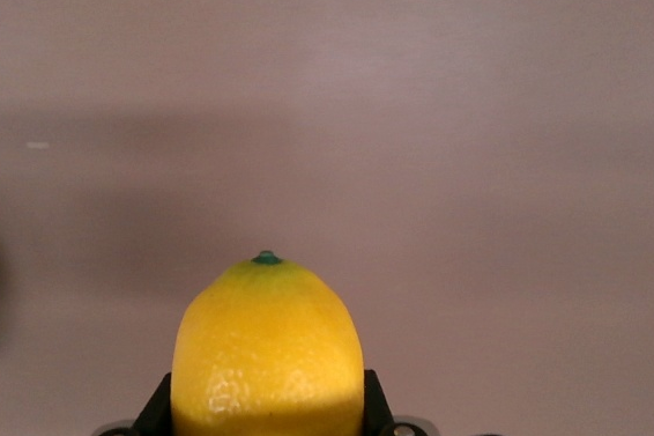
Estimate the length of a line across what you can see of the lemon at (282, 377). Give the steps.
Actual size ≈ 5.5 cm
Edges: (171, 377), (362, 377)
Apparent size = 362 - 171 = 191 px
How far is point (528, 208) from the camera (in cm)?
36.8
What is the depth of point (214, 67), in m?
0.323
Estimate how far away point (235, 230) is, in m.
0.361
